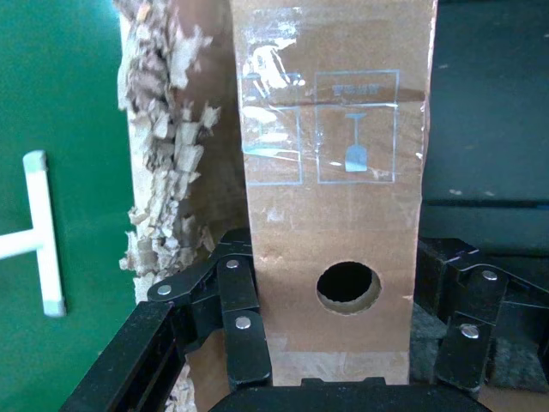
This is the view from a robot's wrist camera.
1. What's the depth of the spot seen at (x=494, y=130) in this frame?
around 271 millimetres
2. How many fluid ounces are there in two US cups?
Two US cups equal 16 US fluid ounces.
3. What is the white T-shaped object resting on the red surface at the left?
The surface is green, not red.
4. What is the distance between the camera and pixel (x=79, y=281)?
around 410 millimetres
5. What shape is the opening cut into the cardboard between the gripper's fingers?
The opening is round.
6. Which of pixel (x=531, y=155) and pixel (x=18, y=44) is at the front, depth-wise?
pixel (x=531, y=155)
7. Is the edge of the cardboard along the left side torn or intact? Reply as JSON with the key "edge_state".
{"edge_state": "torn"}
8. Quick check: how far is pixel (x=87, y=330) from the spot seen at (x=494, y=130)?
around 447 millimetres
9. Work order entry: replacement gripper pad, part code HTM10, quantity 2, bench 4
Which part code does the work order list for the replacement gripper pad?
The part code listed is HTM10.
